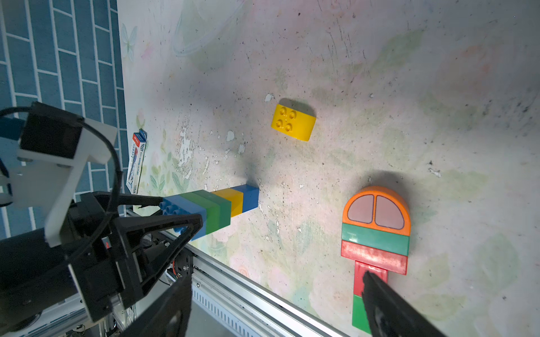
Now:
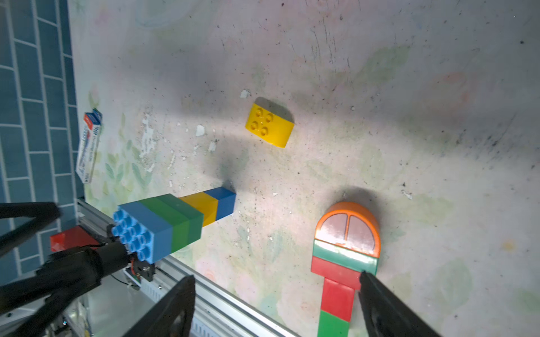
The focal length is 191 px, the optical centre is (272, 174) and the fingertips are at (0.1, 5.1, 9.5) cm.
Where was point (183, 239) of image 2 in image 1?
[215, 223]
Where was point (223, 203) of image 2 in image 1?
[248, 195]
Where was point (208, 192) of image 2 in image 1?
[235, 188]
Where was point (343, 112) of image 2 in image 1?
[362, 100]
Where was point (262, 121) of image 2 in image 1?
[286, 119]
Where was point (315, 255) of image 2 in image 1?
[343, 239]
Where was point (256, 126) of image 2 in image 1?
[280, 124]
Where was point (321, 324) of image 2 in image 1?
[354, 313]
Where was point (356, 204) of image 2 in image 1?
[382, 187]
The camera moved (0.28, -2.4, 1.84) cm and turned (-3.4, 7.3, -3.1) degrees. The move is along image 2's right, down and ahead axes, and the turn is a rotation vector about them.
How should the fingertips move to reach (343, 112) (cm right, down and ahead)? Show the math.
Same point in image 1: (362, 100)
Lens distortion: small, but non-square pixels can throw off triangulation
Estimated depth: about 20.8 cm
Right of the camera: about 7.8 cm
Down from the camera: about -6.3 cm
From the fingertips = (right, down, depth) - fingertips = (7.8, -6.3, 20.8) - (0.1, 5.1, 9.5) = (7.7, -11.4, 11.3) cm
If I closed now, would that point be between the fingertips? no
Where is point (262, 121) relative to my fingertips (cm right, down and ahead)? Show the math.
Same point in image 1: (286, 119)
Lens distortion: small
Without the rotation = (286, 119) rotated by (3.4, -7.3, 3.1) degrees = (265, 107)
Shift in y = 107 - 121 = -14 px
Pixels from centre = 107 - 174 = -67 px
Depth = (focal length * move down - pixels from centre * move ahead) / shift = (191 * (-2.4) - (-67) * 1.84) / (-14) = (-458.4 - (-123.28)) / (-14) = -335.12 / (-14) = 23.9 cm
Right of the camera: about -1.2 cm
Down from the camera: about -6.1 cm
From the fingertips = (right, down, depth) - fingertips = (-1.2, -6.1, 23.9) - (0.1, 5.1, 9.5) = (-1.3, -11.2, 14.4) cm
If I closed now, would that point be between the fingertips? no
